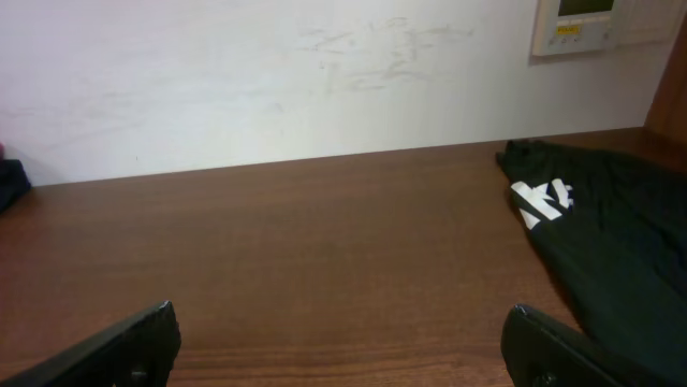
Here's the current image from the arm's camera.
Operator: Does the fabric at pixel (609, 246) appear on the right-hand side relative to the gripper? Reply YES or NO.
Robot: YES
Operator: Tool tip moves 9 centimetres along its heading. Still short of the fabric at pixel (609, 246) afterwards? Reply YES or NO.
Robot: YES
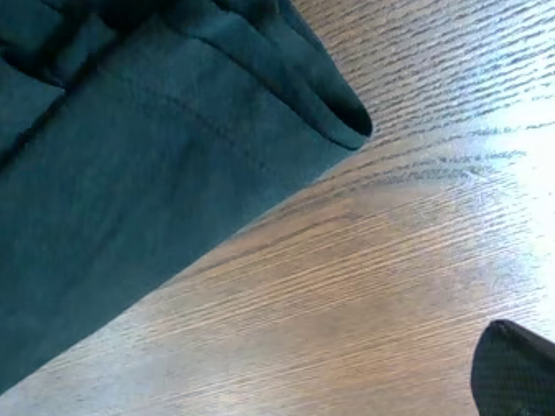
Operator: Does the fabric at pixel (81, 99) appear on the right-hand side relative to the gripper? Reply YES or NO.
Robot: NO
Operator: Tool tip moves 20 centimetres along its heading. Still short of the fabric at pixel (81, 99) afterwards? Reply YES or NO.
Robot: NO
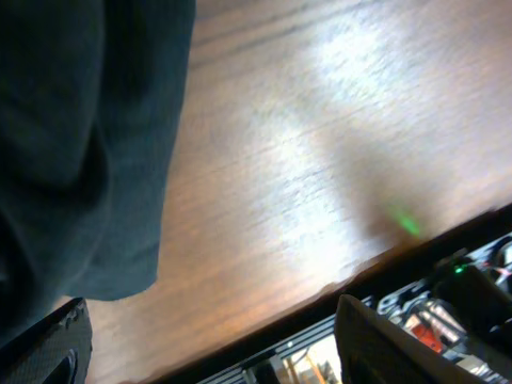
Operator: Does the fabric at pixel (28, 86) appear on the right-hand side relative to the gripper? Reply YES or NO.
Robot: NO
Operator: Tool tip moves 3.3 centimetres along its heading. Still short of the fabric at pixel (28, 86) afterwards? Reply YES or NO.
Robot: YES
